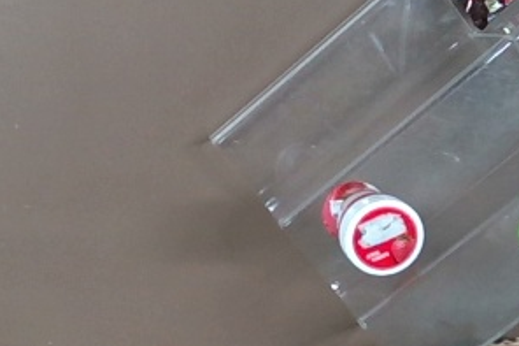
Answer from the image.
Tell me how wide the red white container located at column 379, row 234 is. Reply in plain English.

The red white container located at column 379, row 234 measures 4.7cm across.

